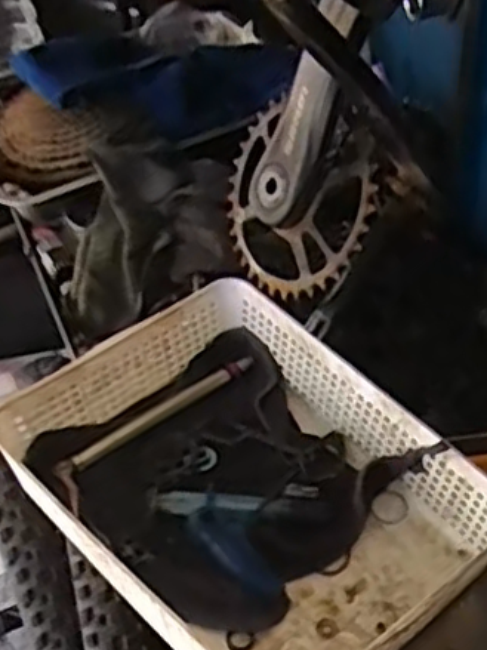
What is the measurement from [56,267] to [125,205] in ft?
0.338

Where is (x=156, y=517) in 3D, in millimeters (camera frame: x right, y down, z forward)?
(-68, 151, 688)

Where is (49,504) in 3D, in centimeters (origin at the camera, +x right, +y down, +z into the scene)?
(-13.8, 13.1, 64.9)

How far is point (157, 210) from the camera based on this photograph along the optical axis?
0.904 m

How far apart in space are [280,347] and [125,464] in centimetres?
16.4

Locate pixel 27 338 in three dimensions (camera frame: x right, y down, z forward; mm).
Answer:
(-274, 23, 1198)

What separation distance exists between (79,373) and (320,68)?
1.004ft

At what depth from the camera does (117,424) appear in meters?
0.752

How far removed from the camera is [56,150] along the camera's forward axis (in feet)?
3.240

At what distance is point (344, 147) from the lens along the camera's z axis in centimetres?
56.2

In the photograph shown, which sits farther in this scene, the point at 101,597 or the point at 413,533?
the point at 101,597

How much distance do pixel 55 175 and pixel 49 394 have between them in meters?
0.351

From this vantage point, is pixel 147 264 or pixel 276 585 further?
pixel 147 264

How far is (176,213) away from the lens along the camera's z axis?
900mm

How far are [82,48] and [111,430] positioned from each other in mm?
472

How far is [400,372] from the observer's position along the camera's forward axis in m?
0.835

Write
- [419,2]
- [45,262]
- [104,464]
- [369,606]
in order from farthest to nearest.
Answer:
[45,262] → [419,2] → [104,464] → [369,606]

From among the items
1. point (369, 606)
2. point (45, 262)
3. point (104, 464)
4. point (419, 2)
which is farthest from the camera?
point (45, 262)

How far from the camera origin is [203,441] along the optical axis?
746 mm

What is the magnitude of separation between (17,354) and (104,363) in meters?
0.519

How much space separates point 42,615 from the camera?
36.24 inches

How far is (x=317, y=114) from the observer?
1.832 feet

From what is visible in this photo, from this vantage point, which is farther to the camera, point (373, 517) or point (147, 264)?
point (147, 264)
